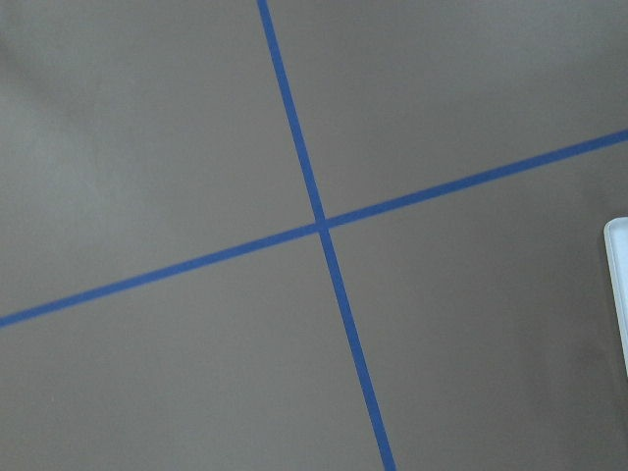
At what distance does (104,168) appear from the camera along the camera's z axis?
1.740 ft

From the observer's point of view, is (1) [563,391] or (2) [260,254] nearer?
(1) [563,391]

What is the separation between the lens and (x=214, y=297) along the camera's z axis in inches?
18.52

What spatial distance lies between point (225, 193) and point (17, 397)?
0.998 feet

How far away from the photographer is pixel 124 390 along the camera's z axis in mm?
459

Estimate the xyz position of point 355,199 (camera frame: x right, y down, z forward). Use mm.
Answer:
(43, -40, 475)

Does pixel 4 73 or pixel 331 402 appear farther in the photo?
pixel 4 73

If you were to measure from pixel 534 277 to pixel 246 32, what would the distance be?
1.391 ft

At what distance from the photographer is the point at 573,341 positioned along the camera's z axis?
407 mm

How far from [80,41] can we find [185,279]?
347mm

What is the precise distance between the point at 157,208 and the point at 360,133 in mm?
239

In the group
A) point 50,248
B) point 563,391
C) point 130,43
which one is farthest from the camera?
point 130,43

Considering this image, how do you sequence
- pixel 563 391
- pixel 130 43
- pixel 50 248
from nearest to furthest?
1. pixel 563 391
2. pixel 50 248
3. pixel 130 43

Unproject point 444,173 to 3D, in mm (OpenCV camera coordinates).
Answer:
(133, -67, 468)

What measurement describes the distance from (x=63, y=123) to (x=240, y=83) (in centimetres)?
22.1

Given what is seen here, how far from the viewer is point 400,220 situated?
0.46 m

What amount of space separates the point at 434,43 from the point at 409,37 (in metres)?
0.03

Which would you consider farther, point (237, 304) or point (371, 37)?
point (371, 37)

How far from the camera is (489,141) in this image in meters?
0.47

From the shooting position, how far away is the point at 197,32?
559 millimetres

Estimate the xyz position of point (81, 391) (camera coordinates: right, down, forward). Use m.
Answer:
(-0.238, 0.156, 0.466)

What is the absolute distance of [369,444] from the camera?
1.348 ft

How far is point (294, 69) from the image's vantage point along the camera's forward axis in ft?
1.74
